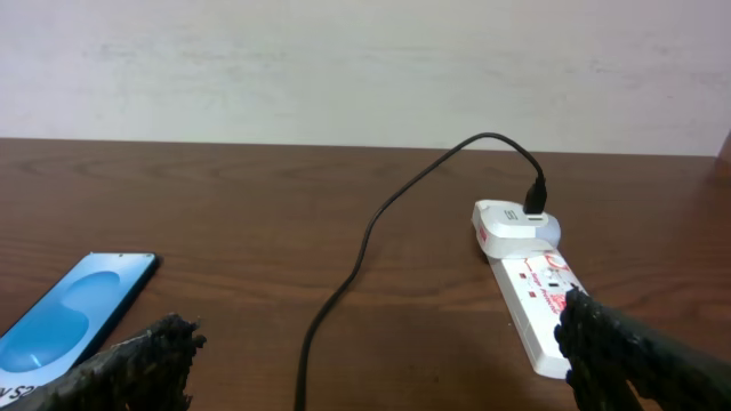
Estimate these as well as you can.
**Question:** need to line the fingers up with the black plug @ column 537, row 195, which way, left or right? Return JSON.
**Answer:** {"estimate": "right"}

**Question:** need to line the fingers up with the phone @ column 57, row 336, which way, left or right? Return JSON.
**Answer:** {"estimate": "left"}

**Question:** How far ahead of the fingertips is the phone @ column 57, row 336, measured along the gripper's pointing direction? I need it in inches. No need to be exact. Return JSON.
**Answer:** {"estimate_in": 5}

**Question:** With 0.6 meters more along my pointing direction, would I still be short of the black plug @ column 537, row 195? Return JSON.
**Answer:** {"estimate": false}

